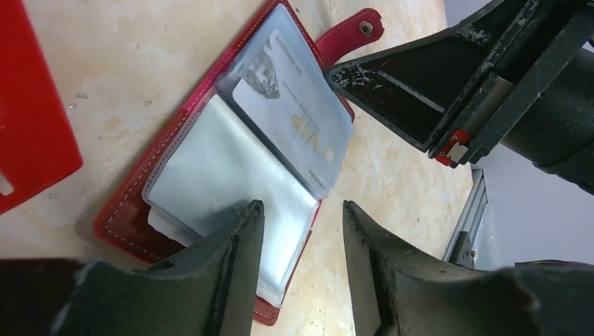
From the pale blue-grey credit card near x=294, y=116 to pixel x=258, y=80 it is 3 cm.
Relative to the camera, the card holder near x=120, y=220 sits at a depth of 11 cm.
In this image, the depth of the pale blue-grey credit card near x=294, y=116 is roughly 17 cm.
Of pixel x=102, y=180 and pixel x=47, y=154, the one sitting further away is pixel x=102, y=180.
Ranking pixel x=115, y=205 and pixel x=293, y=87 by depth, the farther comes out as pixel x=293, y=87.
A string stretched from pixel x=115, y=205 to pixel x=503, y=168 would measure 68 cm.
